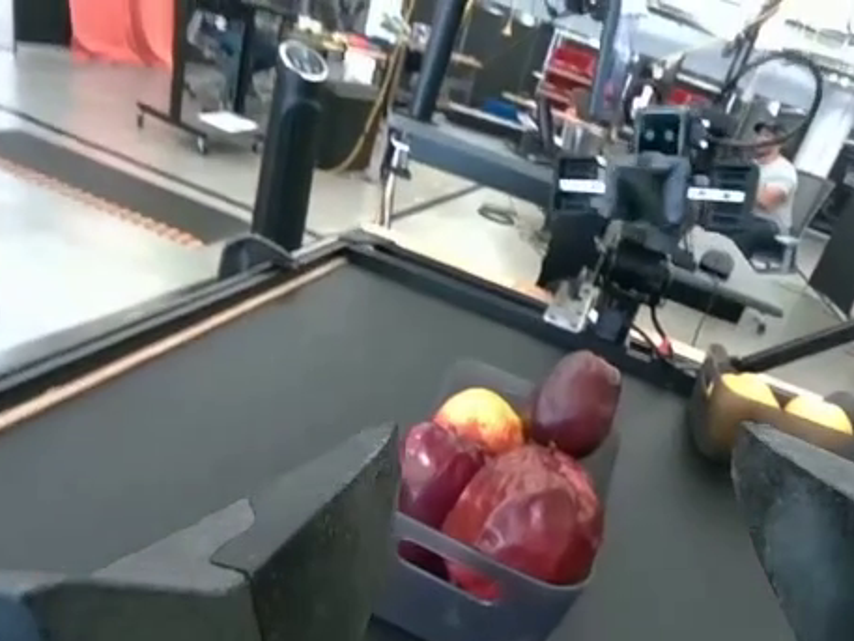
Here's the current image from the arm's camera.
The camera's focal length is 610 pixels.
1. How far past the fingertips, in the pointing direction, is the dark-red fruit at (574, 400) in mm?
274 millimetres.
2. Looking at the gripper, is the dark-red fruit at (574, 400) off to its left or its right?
Right.
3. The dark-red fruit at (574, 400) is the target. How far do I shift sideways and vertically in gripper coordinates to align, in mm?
29 millimetres right, 121 millimetres down.
